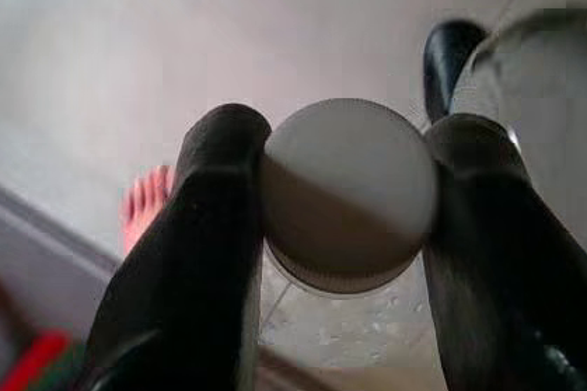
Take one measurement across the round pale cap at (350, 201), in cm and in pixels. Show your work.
Actual size ≈ 2.9 cm
Edge pixels: (350, 98), (350, 293)
Apparent size = 293 - 98 = 195 px
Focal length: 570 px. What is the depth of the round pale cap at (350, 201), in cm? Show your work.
Distance from the camera = focal length * actual size / apparent size = 570 * 2.9 / 195 = 8.5 cm
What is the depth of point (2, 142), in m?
0.70
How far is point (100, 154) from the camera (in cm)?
68.6
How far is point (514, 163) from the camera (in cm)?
8.2
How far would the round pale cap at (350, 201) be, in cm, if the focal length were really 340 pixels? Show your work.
Distance from the camera = focal length * actual size / apparent size = 340 * 2.9 / 195 = 5.1 cm
